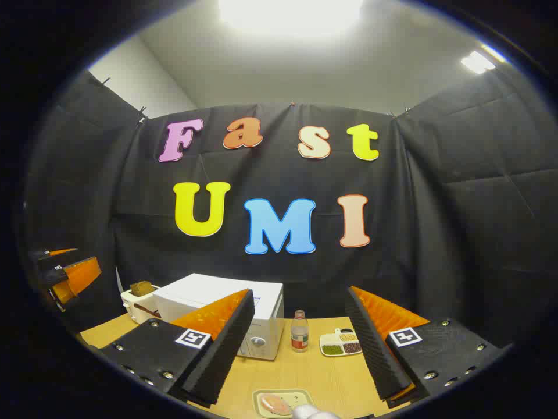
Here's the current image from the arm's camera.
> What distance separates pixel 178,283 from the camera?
23.0 inches
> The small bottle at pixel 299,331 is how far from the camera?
18.2 inches
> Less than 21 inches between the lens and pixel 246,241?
Nope
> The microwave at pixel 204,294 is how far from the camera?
20.5 inches
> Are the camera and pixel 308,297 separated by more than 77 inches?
Nope
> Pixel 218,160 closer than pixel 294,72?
Yep
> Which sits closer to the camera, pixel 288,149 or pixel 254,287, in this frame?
Pixel 254,287
